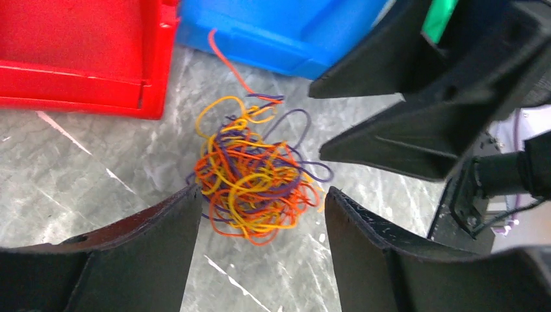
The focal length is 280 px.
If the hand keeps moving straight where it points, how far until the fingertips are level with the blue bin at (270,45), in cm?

About 13.6 cm

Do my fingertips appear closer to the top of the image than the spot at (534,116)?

No

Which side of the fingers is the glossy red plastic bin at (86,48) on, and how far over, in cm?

Left 13.6 cm

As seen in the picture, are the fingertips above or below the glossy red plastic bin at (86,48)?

Below

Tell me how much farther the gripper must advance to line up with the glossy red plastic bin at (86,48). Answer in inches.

About 4.4 in

